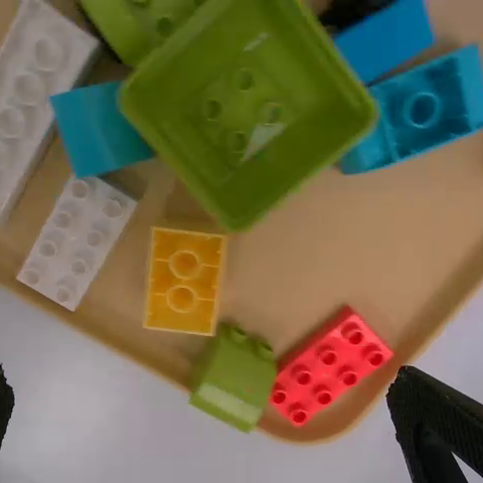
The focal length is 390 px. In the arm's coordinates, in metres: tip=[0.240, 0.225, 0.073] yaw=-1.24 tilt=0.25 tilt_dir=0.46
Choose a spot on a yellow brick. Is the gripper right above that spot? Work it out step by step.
Yellow brick: pixel (183, 280)
Where the gripper would land: (204, 285)
Error right in the picture ≈ -0.010 m
Error up in the picture ≈ 0.002 m
Picture right, in the arm's axes = (cos(yaw), sin(yaw)) = (cos(-1.24), sin(-1.24)) = (0.325, -0.946)
Picture up, in the arm's axes = (-sin(yaw), cos(yaw)) = (0.946, 0.325)
Move = error right · picture right + error up · picture up = -0.010 · (0.325, -0.946) + 0.002 · (0.946, 0.325) = (-0.001, 0.010) m
New position = tip + move = (0.240, 0.225) + (-0.001, 0.010) = (0.239, 0.235) m
Distance to move = √((-0.001)² + 0.010²) = 0.010 m
Lined up (within 0.02 m)? 0.010 < 0.02, so yes
